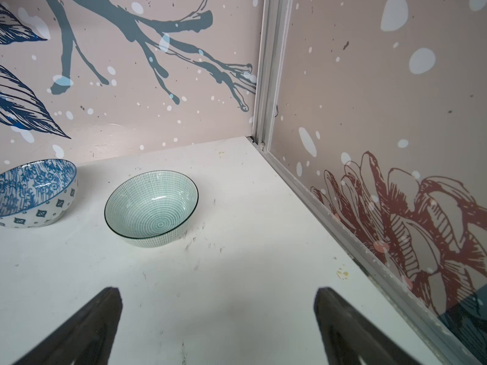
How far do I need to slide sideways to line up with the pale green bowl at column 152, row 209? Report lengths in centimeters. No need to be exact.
It's 10 centimeters left.
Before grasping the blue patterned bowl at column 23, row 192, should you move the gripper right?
No.
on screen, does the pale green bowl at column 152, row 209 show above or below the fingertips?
In the frame, the pale green bowl at column 152, row 209 is above the fingertips.
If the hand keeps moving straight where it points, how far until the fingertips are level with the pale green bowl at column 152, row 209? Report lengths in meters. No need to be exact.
Around 0.19 meters forward.
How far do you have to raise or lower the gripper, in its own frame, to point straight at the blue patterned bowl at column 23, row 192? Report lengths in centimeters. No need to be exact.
It's 7 centimeters down in the gripper's frame.
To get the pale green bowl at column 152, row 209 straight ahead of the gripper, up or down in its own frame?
Move the gripper down.
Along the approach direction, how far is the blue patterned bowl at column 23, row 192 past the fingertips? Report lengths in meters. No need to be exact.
I'd say 0.21 meters.
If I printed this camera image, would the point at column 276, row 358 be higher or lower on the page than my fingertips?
The point at column 276, row 358 is lower in the camera image.
